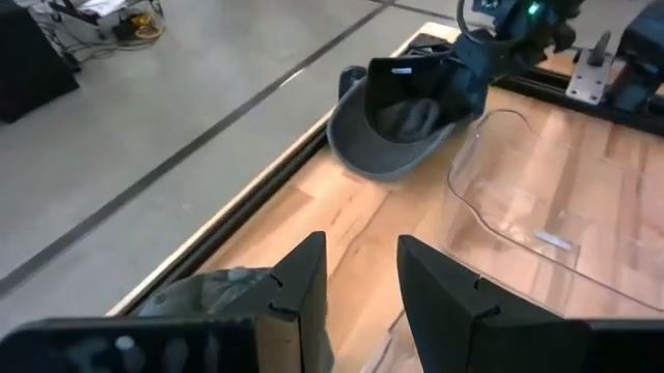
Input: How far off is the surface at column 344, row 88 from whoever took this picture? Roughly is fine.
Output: 0.6 metres
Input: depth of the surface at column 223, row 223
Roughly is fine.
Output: 0.4 metres
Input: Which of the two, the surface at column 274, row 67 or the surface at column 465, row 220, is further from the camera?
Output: The surface at column 274, row 67
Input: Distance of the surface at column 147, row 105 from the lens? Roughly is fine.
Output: 2.3 metres
